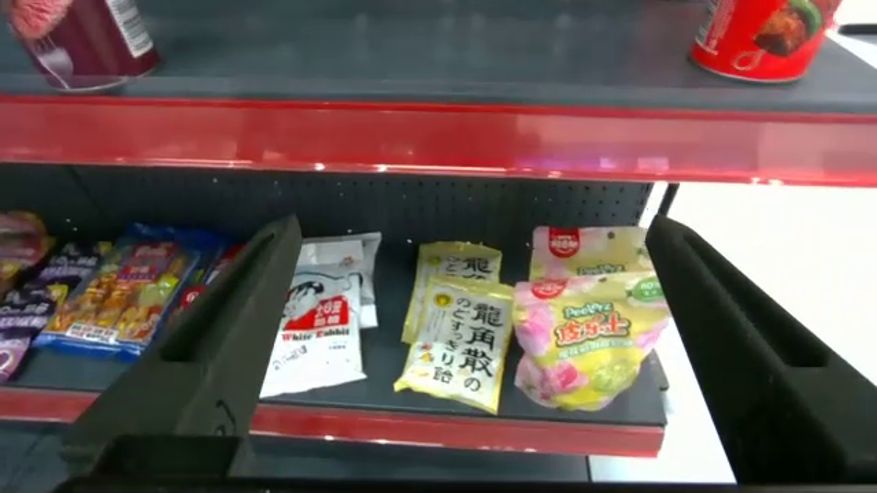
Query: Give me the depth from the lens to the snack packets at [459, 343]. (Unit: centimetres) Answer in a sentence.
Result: The snack packets at [459, 343] has a depth from the camera of 60.7 cm.
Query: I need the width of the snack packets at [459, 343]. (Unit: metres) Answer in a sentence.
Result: Edge to edge, the snack packets at [459, 343] spans 0.125 m.
